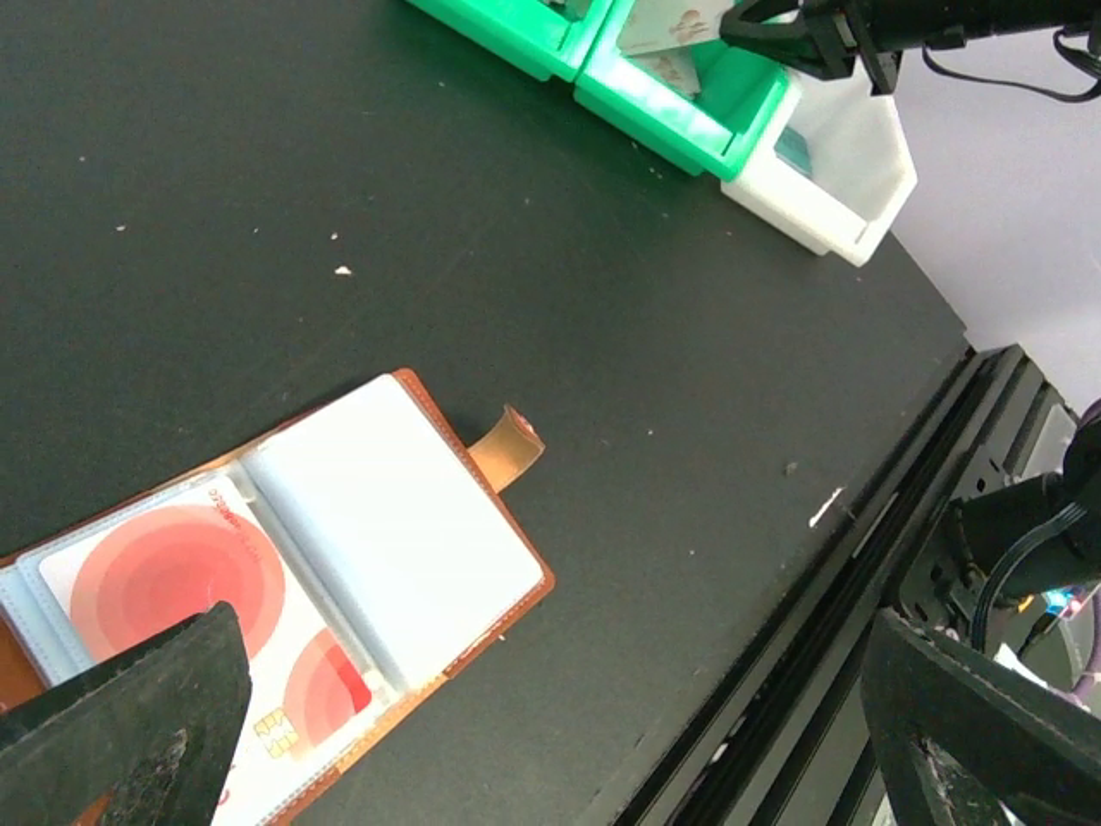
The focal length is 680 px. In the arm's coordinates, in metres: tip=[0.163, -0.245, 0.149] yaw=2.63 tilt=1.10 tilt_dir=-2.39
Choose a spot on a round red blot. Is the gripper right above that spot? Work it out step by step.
Round red blot: at (178, 560)
Spot straight below the gripper: (320, 744)
Gap right in the picture ≈ -0.051 m
Gap up in the picture ≈ 0.045 m
Picture right, in the arm's axes = (cos(yaw), sin(yaw)) = (cos(2.63), sin(2.63)) = (-0.872, 0.490)
Picture up, in the arm's axes = (-sin(yaw), cos(yaw)) = (-0.490, -0.872)
Move = gap right × picture right + gap up × picture up = -0.051 × (-0.872, 0.490) + 0.045 × (-0.490, -0.872) = (0.022, -0.064) m
New position = tip + move = (0.163, -0.245) + (0.022, -0.064) = (0.185, -0.309) m
Length of the move = √(0.022² + (-0.064)²) = 0.068 m
Lined up (within 0.02 m)? 0.068 ≥ 0.02, so no
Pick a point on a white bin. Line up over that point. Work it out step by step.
White bin: at (838, 210)
Spot straight below the gripper: (320, 744)
Gap right in the picture ≈ 0.264 m
Gap up in the picture ≈ 0.336 m
Picture right, in the arm's axes = (cos(yaw), sin(yaw)) = (cos(2.63), sin(2.63)) = (-0.872, 0.490)
Picture up, in the arm's axes = (-sin(yaw), cos(yaw)) = (-0.490, -0.872)
Move = gap right × picture right + gap up × picture up = 0.264 × (-0.872, 0.490) + 0.336 × (-0.490, -0.872) = (-0.395, -0.164) m
New position = tip + move = (0.163, -0.245) + (-0.395, -0.164) = (-0.232, -0.409) m
Length of the move = √((-0.395)² + (-0.164)²) = 0.428 m
Lined up already (within 0.02 m)? 0.428 ≥ 0.02, so no
